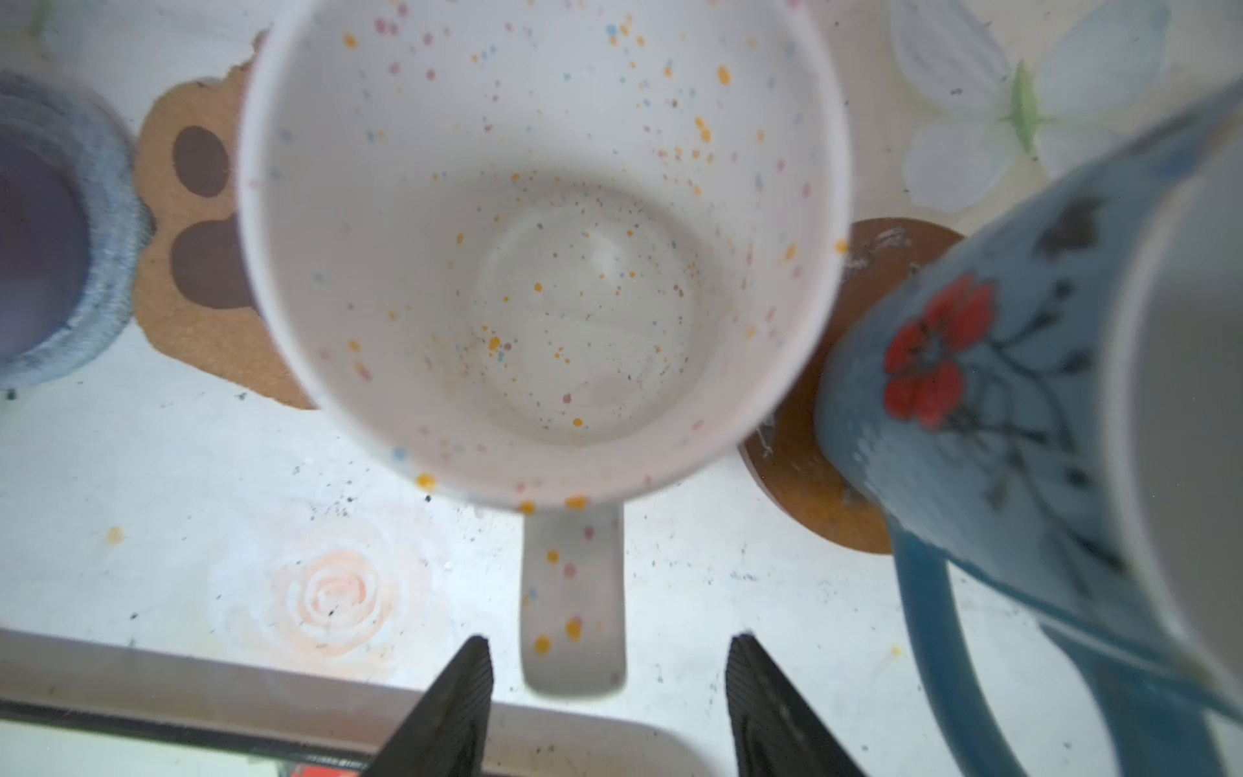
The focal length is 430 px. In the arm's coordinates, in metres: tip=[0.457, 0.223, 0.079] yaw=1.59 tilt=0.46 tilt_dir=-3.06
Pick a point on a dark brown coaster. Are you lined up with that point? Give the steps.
Dark brown coaster: at (806, 471)
Spot straight below the gripper: (610, 552)
Offset right in the image ≈ 0.070 m
Offset up in the image ≈ 0.030 m
Image right, in the arm's axes = (cos(yaw), sin(yaw)) = (cos(1.59), sin(1.59)) = (-0.019, 1.000)
Image up, in the arm's axes = (-sin(yaw), cos(yaw)) = (-1.000, -0.019)
Move = offset right × image right + offset up × image up = 0.070 × (-0.019, 1.000) + 0.030 × (-1.000, -0.019) = (-0.031, 0.069) m
Target = tip + move = (0.457, 0.223) + (-0.031, 0.069) = (0.426, 0.292) m
Length of the move = √((-0.031)² + 0.069²) = 0.076 m
Lined up (within 0.02 m)? 0.076 ≥ 0.02, so no
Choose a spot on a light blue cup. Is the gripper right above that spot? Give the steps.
Light blue cup: at (1008, 376)
Spot straight below the gripper: (610, 552)
Offset right in the image ≈ 0.056 m
Offset up in the image ≈ 0.055 m
Image right, in the arm's axes = (cos(yaw), sin(yaw)) = (cos(1.59), sin(1.59)) = (-0.019, 1.000)
Image up, in the arm's axes = (-sin(yaw), cos(yaw)) = (-1.000, -0.019)
Move = offset right × image right + offset up × image up = 0.056 × (-0.019, 1.000) + 0.055 × (-1.000, -0.019) = (-0.056, 0.055) m
Target = tip + move = (0.457, 0.223) + (-0.056, 0.055) = (0.401, 0.278) m
Length of the move = √((-0.056)² + 0.055²) = 0.078 m
Lined up (within 0.02 m)? 0.078 ≥ 0.02, so no
